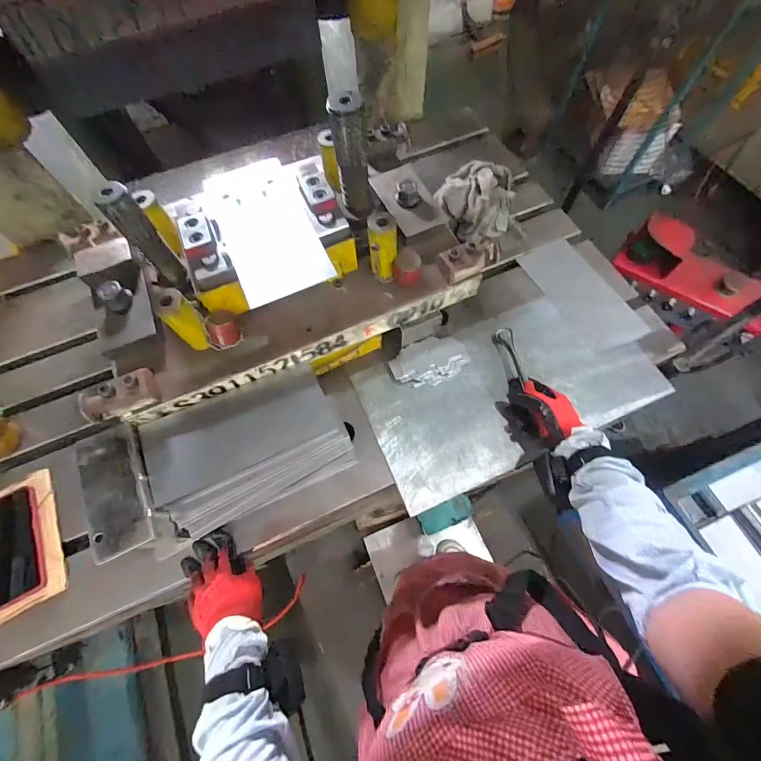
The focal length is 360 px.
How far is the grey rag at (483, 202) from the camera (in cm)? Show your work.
Endpoints: (433, 197), (514, 197)
Actual size ≈ 17.0 cm
Size in the image = 514 − 433 = 81 px
Depth = focal length × actual size / size in the image = 360 × 17.0 / 81 = 75.6 cm
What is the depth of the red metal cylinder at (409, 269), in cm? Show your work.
Endpoints: (407, 247), (407, 286)
Actual size ≈ 5.9 cm
Size in the image = 286 − 247 = 39 px
Depth = focal length × actual size / size in the image = 360 × 5.9 / 39 = 54.5 cm
